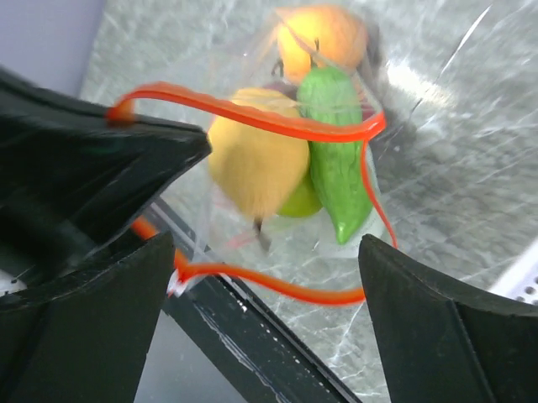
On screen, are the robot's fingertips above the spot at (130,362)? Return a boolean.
true

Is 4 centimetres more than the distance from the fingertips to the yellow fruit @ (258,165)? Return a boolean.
false

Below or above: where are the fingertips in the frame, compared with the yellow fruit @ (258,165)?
below

